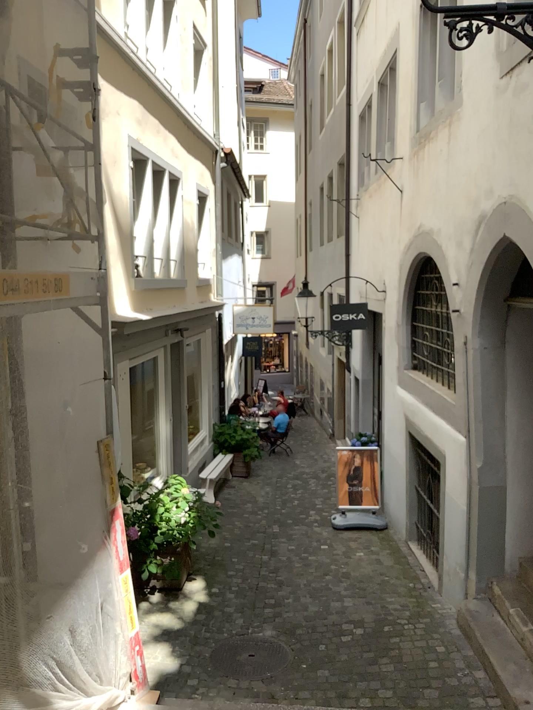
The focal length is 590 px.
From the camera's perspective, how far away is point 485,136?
4473 mm

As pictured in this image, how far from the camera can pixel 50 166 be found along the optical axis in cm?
289

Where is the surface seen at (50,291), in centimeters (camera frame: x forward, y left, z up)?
(288, 107, 30)

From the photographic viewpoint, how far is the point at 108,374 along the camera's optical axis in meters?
4.00

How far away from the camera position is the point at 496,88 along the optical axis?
4.24m

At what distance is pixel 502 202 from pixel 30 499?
145 inches

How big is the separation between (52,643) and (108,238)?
2402 mm

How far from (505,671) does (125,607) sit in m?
2.77

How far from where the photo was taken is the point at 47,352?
2861 mm

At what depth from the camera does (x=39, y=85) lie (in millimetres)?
2801

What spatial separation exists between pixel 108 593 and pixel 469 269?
3599mm

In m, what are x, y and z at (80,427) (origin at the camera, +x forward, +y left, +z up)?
(3.41, 1.09, -0.43)

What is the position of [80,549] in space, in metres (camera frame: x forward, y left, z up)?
(3.38, 1.07, -1.13)

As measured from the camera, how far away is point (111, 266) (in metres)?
3.93

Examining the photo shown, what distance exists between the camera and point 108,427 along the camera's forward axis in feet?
13.2

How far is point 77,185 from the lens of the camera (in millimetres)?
3219
